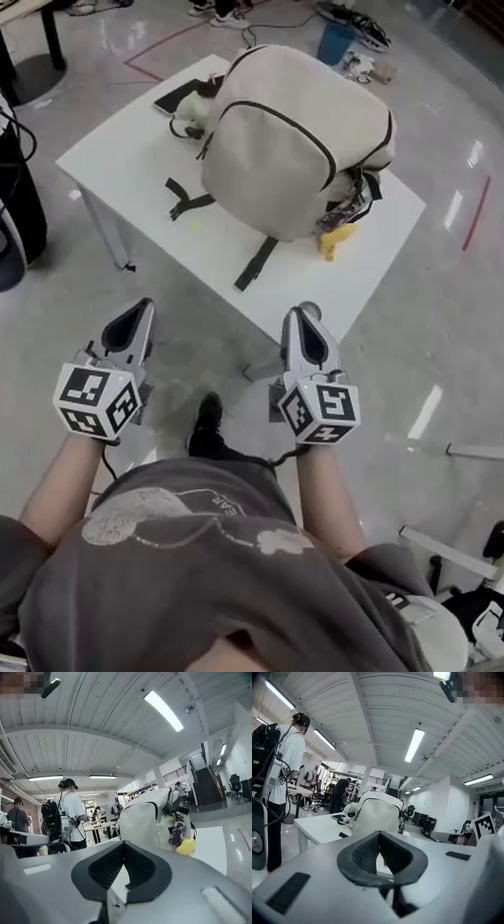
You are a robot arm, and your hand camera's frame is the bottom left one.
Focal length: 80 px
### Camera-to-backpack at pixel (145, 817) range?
0.32 metres

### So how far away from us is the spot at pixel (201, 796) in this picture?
3.79 metres

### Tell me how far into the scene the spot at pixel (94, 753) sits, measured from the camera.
2.26 metres

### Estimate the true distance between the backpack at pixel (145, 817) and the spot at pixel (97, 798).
4.82 metres

